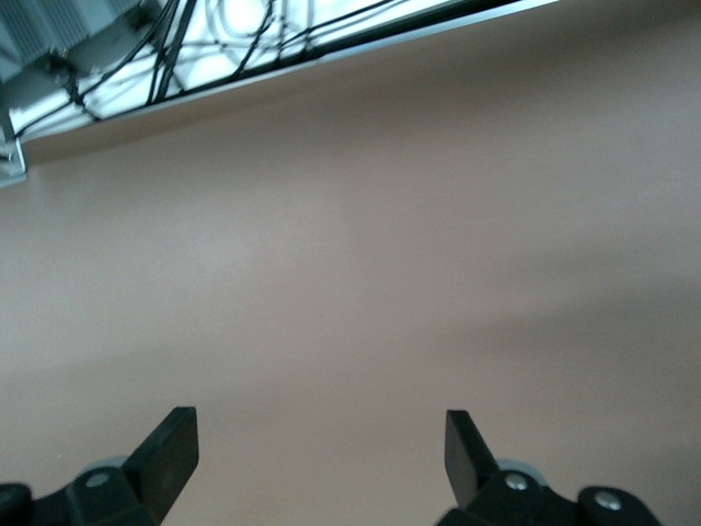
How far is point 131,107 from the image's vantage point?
1.672 feet

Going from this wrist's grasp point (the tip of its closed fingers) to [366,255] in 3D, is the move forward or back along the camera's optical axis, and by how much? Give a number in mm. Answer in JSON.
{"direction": "forward", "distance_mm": 324}

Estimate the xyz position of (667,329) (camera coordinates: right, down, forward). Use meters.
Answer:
(0.339, 0.070, 0.453)

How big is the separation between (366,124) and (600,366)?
374 mm

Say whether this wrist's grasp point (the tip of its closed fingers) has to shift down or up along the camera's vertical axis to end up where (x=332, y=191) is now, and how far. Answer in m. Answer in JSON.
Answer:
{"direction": "up", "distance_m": 0.144}

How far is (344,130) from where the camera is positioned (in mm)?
482

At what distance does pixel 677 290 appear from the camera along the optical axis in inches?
17.67

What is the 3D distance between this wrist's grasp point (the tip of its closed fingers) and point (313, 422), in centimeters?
37.0

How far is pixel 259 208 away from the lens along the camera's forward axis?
1.641 feet

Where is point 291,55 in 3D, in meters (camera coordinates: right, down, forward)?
(-0.071, -0.241, 0.485)

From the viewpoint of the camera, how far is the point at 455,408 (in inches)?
19.11

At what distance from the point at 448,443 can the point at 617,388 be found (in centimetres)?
41.7

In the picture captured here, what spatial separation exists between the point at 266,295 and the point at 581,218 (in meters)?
0.36

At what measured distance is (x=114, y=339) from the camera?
53.4 cm

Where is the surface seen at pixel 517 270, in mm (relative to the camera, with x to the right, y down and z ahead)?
(182, 6, 468)

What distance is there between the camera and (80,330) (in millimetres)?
539

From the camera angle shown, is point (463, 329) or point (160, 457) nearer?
point (160, 457)

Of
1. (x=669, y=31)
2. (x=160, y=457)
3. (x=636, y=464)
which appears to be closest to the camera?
(x=160, y=457)

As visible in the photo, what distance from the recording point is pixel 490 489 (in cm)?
10.2

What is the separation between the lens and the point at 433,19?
0.46m

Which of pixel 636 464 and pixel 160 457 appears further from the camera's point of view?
pixel 636 464

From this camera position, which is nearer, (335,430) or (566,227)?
(566,227)

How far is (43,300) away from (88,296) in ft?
0.21

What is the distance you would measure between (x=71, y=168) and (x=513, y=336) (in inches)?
22.47

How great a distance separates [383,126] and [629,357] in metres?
0.37

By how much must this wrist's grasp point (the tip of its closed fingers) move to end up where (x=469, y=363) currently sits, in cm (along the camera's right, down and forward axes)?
(14.3, 5.2, 31.7)

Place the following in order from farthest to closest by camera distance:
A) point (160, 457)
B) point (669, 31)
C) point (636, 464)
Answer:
point (636, 464) → point (669, 31) → point (160, 457)
